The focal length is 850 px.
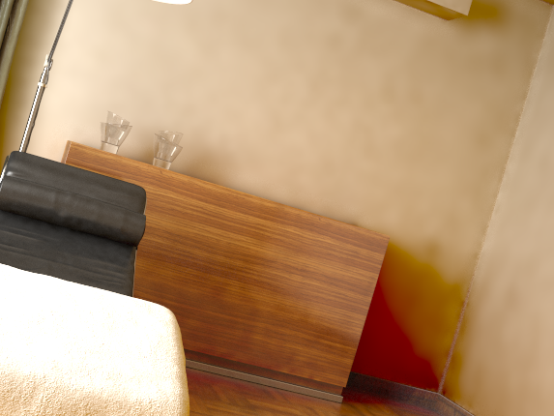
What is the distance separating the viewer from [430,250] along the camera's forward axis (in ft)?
16.3

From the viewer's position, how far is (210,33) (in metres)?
4.50

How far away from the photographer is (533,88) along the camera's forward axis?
5.02 meters

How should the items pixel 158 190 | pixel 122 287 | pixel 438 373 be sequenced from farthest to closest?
1. pixel 438 373
2. pixel 158 190
3. pixel 122 287

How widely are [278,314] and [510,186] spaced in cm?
164

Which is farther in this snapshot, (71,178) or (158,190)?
(158,190)

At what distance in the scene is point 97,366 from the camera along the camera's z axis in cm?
204

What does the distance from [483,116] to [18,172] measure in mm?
2814

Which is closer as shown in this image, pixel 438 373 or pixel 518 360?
pixel 518 360

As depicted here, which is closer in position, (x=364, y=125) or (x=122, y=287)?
(x=122, y=287)

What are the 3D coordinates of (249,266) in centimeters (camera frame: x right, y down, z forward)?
(-13, 29, 422)

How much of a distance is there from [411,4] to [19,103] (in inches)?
86.0

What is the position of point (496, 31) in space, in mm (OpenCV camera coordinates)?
(1271, -1024, 4969)

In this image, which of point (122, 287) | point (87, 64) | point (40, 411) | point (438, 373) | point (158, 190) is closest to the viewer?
point (40, 411)

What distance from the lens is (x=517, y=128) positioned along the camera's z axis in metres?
5.06

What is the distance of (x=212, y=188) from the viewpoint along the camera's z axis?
13.5 feet

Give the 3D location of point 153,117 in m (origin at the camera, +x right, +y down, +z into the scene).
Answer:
(-0.65, -0.47, 4.46)

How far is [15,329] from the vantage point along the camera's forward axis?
6.69 feet

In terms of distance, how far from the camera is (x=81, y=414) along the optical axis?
1936mm

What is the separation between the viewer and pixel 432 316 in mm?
5013

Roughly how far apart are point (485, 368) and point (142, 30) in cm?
258

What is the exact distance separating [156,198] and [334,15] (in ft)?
4.88

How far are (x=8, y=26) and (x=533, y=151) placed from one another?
2.89m
